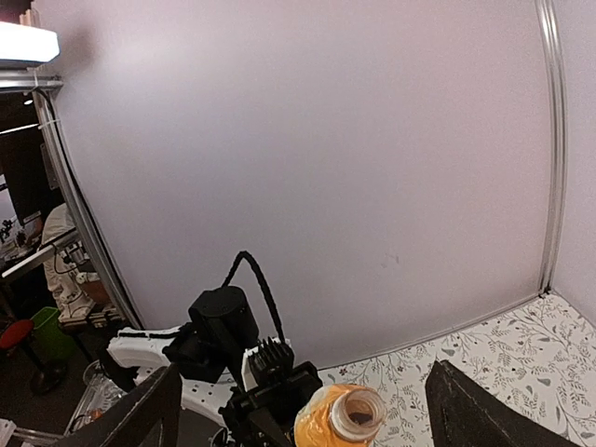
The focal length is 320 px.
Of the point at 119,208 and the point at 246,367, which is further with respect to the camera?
the point at 119,208

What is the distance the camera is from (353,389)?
0.18 metres

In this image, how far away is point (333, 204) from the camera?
0.57 m

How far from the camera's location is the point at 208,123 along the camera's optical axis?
50.5 cm

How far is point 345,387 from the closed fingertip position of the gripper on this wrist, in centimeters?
10.8

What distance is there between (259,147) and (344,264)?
0.912ft

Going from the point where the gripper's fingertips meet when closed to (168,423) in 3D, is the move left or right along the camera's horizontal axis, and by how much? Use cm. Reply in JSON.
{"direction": "left", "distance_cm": 4.3}

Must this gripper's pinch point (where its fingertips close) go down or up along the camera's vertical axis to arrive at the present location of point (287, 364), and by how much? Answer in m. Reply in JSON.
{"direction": "down", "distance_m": 0.070}

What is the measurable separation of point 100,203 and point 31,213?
1721 millimetres

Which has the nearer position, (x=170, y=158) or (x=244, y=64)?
(x=244, y=64)

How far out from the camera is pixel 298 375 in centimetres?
29.9

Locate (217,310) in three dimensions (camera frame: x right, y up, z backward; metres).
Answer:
(-0.089, -0.096, -0.327)

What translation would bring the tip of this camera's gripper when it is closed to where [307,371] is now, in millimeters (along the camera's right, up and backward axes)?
(7, -104, -215)

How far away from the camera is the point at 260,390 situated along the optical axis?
27.6 cm

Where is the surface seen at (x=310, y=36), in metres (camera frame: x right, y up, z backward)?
(0.018, 0.304, -0.461)

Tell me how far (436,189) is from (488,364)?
1.246ft

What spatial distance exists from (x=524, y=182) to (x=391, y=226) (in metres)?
0.34

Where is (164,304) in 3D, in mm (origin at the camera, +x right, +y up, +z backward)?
(-291, -178, -626)

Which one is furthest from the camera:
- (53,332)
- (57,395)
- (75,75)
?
(53,332)

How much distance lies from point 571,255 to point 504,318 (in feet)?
0.77

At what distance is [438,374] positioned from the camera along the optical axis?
0.09 metres

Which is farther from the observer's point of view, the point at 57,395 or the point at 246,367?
the point at 57,395

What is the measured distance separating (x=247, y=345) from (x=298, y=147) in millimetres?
335

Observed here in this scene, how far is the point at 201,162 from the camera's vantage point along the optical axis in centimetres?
52.8

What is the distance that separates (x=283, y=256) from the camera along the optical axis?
60.2 cm

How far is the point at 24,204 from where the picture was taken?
1.54 metres

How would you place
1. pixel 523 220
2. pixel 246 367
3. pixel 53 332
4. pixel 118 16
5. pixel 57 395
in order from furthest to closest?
1. pixel 53 332
2. pixel 57 395
3. pixel 523 220
4. pixel 118 16
5. pixel 246 367
